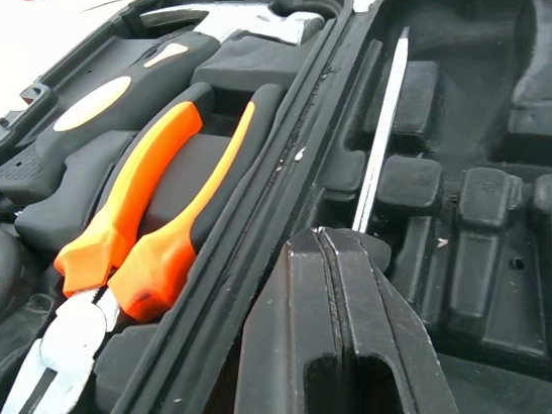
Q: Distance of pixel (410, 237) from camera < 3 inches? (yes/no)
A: No
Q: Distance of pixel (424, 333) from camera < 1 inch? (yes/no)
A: No
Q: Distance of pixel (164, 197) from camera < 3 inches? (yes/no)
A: No
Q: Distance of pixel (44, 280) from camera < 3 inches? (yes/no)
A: No
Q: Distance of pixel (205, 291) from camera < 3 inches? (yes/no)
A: No
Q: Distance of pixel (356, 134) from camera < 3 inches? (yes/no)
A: No
